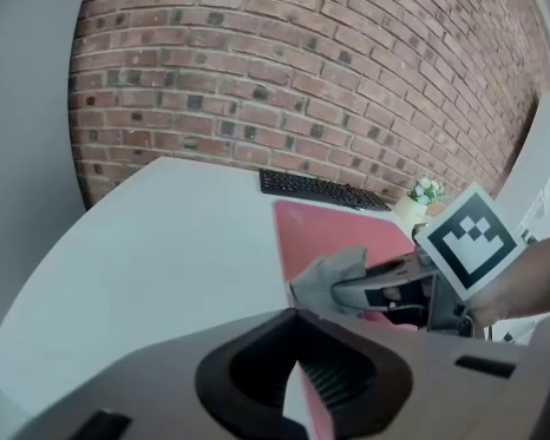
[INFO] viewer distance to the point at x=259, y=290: 214 mm
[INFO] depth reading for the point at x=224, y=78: 398 mm
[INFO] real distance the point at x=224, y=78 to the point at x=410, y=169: 736 mm
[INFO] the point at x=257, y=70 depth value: 393 mm
